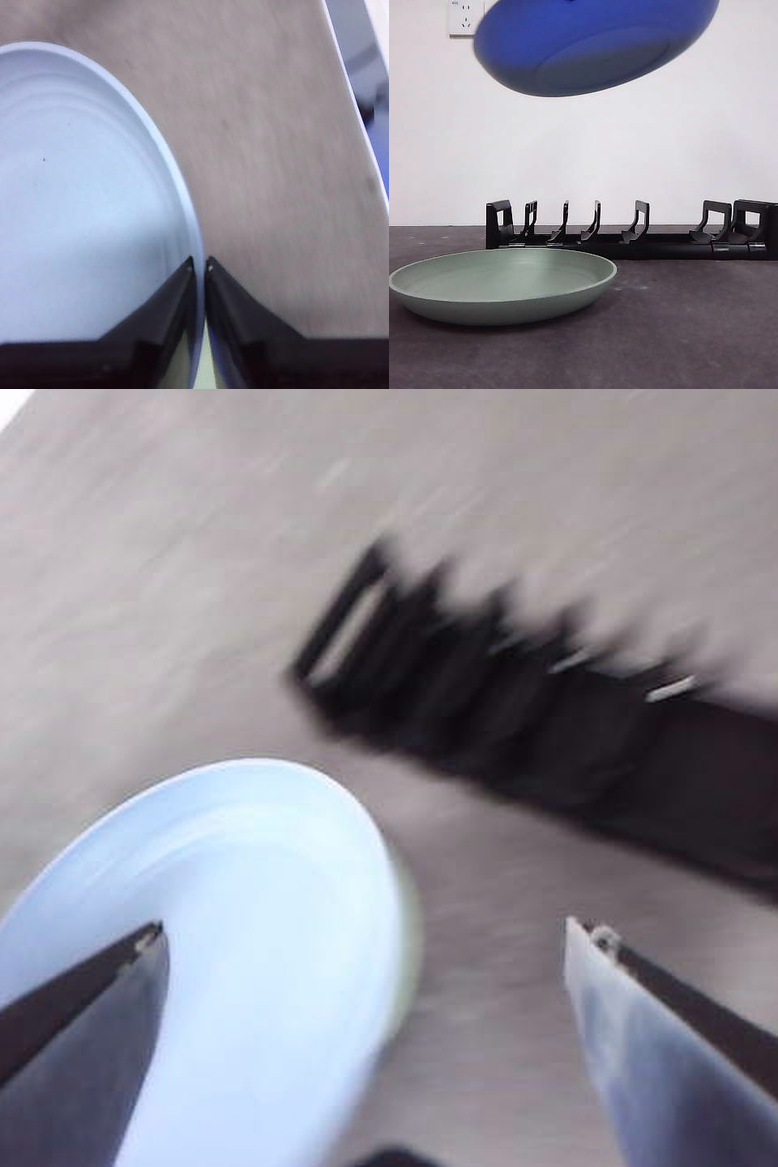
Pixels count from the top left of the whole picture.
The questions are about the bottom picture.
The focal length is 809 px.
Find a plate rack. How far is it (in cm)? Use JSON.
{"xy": [606, 755], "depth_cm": 48.5}
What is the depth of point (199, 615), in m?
0.67
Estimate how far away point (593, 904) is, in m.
0.48
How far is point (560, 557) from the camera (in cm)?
59.1
